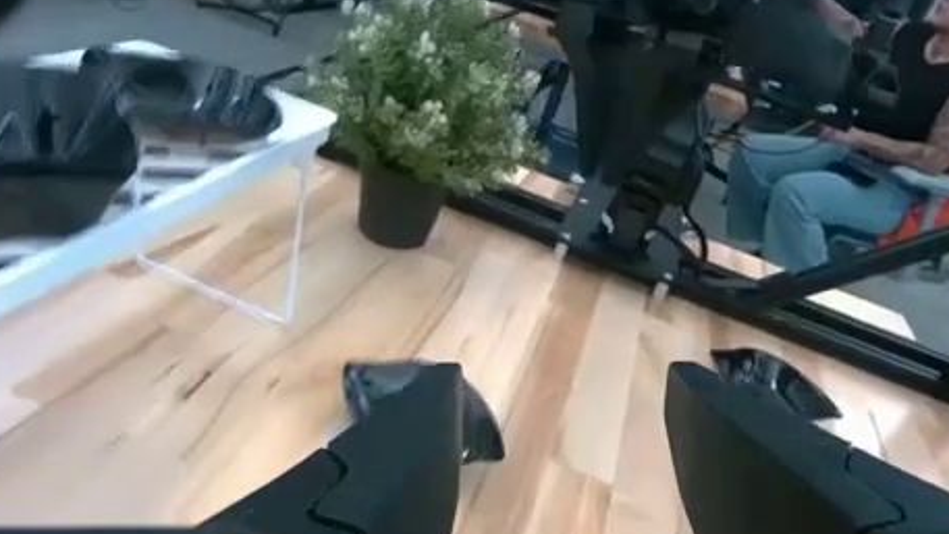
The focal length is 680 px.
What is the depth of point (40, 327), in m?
0.408
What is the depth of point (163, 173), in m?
0.300
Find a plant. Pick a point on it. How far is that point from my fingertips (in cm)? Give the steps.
Where the fingertips would meet: at (569, 399), depth ~ 11.0 cm
Plant: at (426, 77), depth ~ 49.6 cm
Forward = object depth - fingertip depth = 49.6 - 11.0 = 38.6 cm
Right of the fingertips ~ -6.9 cm
Down from the fingertips ~ -16.9 cm
Total distance = sqrt(forward**2 + right**2 + down**2) = sqrt(38.6**2 + (-6.9)**2 + (-16.9)**2) = 42.7 cm
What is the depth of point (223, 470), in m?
0.360
